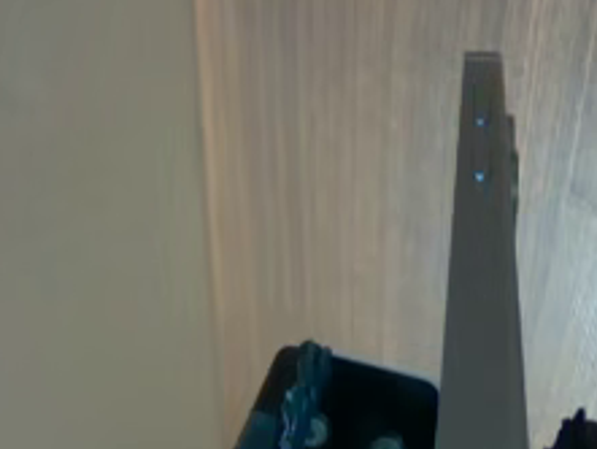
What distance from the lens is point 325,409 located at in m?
0.212

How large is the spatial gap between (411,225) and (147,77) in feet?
0.660

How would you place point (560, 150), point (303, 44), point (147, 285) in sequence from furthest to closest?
1. point (147, 285)
2. point (303, 44)
3. point (560, 150)

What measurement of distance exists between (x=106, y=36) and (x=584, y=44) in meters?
0.301

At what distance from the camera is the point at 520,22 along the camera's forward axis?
0.363 metres

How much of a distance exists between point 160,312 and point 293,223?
15.6 cm

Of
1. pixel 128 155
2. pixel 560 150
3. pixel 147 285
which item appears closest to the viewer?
pixel 560 150

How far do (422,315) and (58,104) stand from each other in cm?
24.2

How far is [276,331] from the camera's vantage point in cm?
64.6

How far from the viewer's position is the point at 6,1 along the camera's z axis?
1.624ft

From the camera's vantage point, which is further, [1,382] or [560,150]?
[1,382]

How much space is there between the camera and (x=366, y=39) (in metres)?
0.448

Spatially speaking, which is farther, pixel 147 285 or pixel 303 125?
pixel 147 285

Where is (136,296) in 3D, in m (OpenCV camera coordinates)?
(-0.110, 0.052, 0.654)

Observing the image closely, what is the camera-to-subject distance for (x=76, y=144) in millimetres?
563

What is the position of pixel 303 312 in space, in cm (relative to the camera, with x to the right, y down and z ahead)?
(0.6, 6.0, 60.6)

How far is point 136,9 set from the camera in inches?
21.42

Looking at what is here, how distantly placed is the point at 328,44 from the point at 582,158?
6.57 inches

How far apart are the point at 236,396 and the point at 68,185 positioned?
0.838ft

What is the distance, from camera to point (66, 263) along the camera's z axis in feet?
1.971

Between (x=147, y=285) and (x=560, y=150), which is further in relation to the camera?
(x=147, y=285)

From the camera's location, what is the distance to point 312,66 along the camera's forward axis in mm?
493

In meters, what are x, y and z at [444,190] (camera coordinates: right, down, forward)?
(0.075, -0.017, 0.442)
